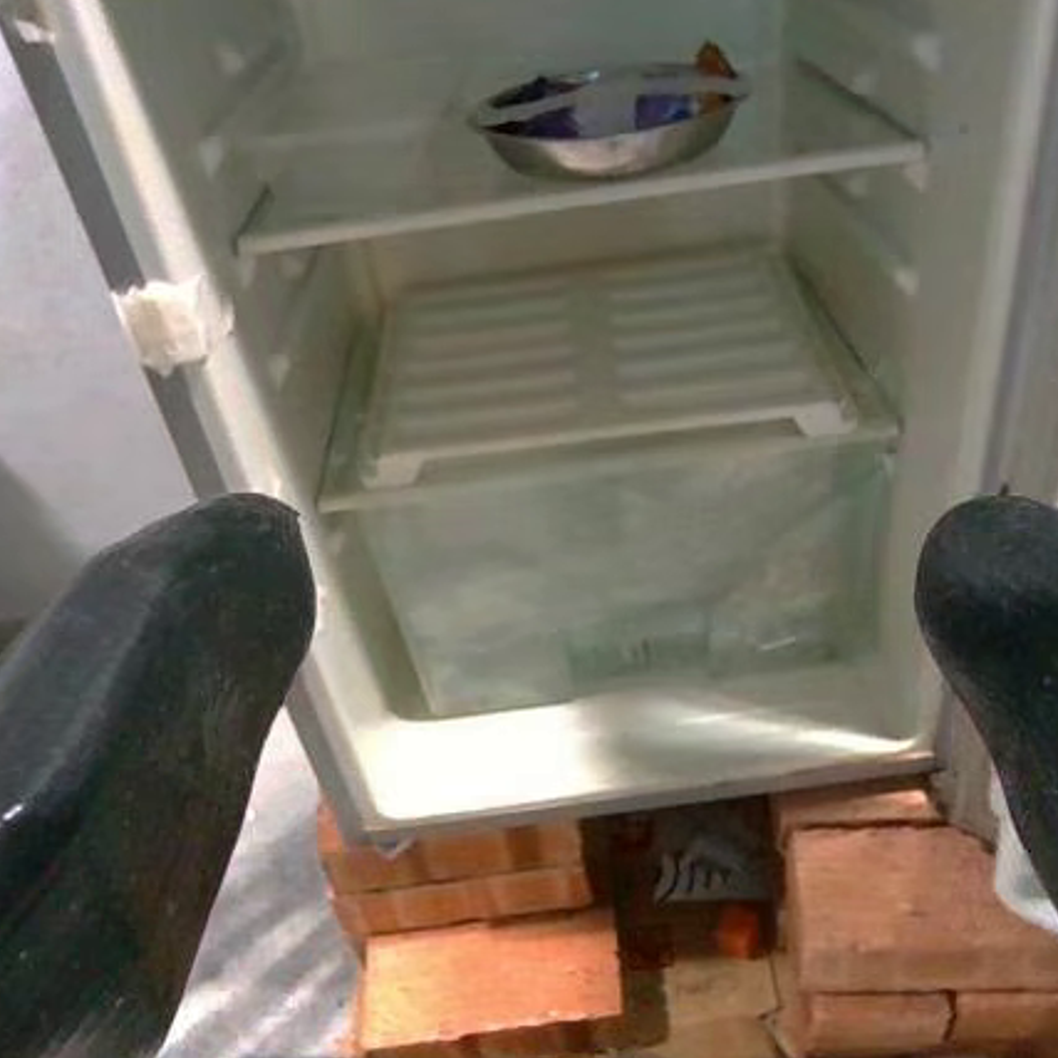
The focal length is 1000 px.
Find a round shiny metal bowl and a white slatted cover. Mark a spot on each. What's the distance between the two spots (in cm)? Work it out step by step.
Round shiny metal bowl: at (608, 117), depth ~ 55.5 cm
White slatted cover: at (608, 358), depth ~ 71.0 cm
Offset across the image ~ 11.4 cm
Depth offset = 71.0 - 55.5 = 15.5 cm
Distance = sqrt(offset across the image**2 + depth offset**2) = sqrt(11.4**2 + 15.5**2) = 19.2 cm
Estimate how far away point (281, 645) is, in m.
0.098
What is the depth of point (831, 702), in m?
0.758
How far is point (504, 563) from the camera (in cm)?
69.8
